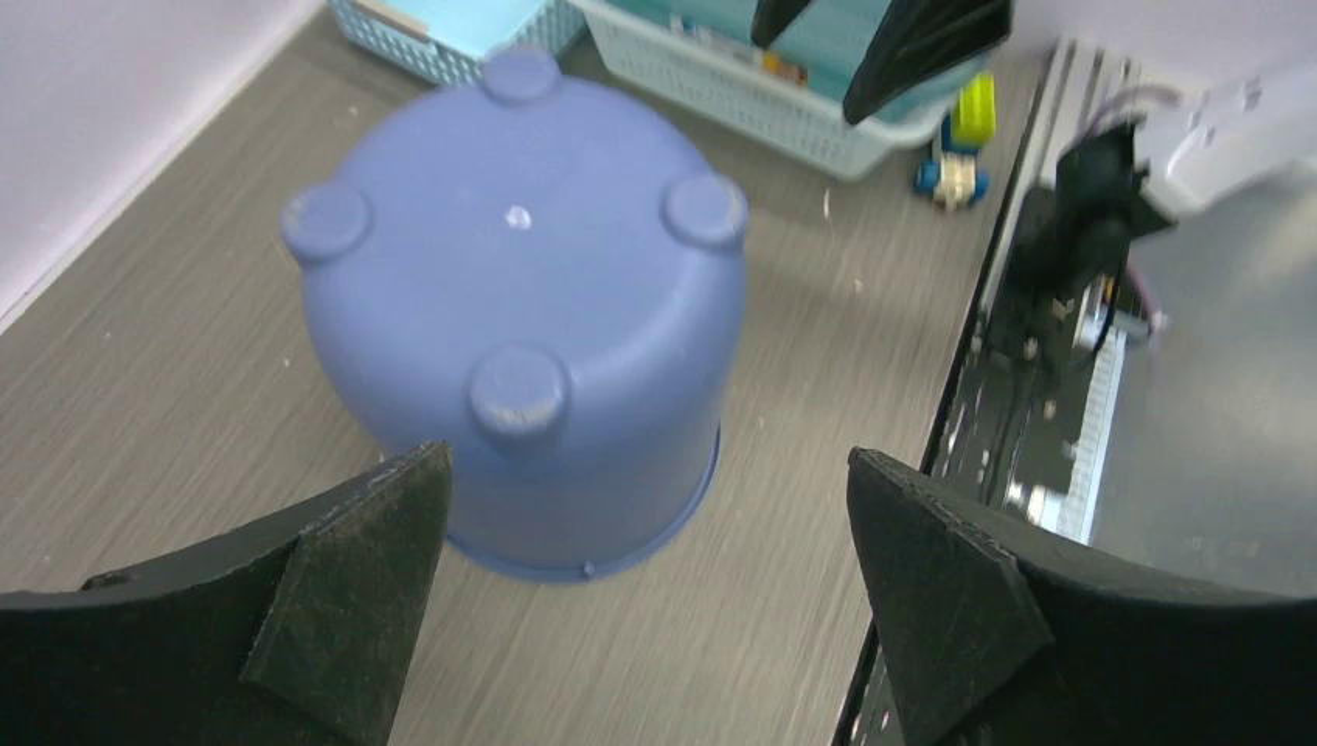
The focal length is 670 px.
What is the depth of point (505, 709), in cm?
44.7
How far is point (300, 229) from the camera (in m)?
0.27
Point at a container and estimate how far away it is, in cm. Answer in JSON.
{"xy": [514, 240], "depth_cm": 27.6}
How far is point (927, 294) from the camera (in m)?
0.59
